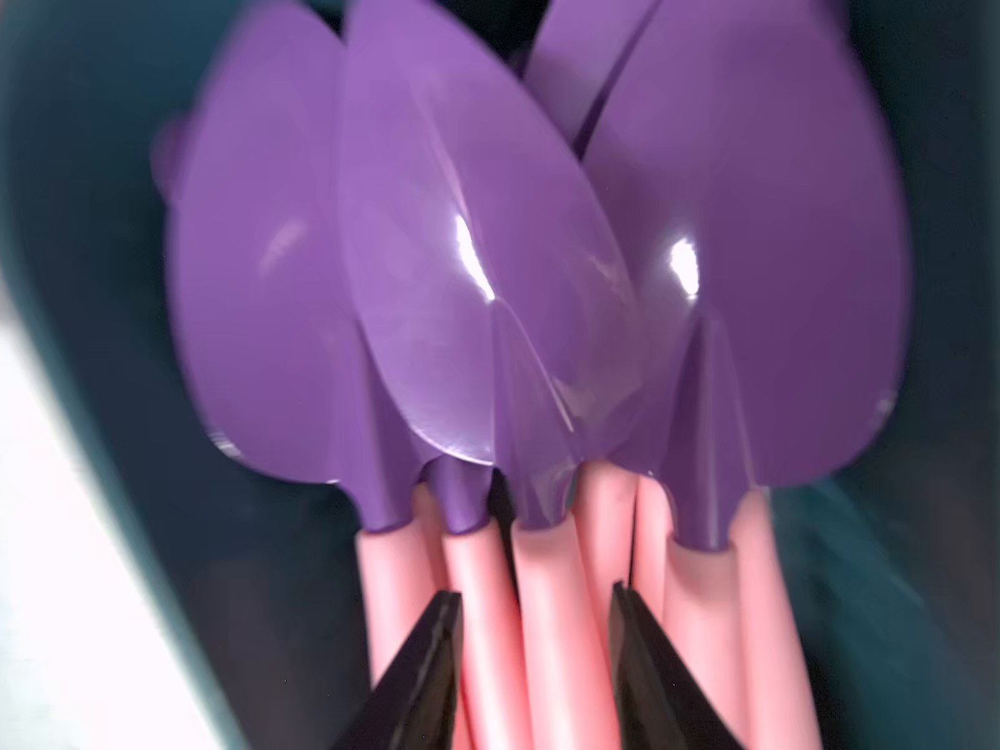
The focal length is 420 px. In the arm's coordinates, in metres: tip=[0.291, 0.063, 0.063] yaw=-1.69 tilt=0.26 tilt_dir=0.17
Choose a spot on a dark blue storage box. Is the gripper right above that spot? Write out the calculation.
Dark blue storage box: at (92, 260)
Where the gripper would land: (534, 602)
Gap right in the image ≈ -0.087 m
Gap up in the image ≈ 0.071 m
Image right, in the arm's axes = (cos(yaw), sin(yaw)) = (cos(-1.69), sin(-1.69)) = (-0.119, -0.993)
Image up, in the arm's axes = (-sin(yaw), cos(yaw)) = (0.993, -0.119)
Move = gap right * image right + gap up * image up = -0.087 * (-0.119, -0.993) + 0.071 * (0.993, -0.119) = (0.081, 0.078) m
Target = tip + move = (0.291, 0.063) + (0.081, 0.078) = (0.372, 0.141) m
Length of the move = sqrt(0.081^2 + 0.078^2) = 0.112 m
Lined up (within 0.02 m)? 0.112 >= 0.02, so no
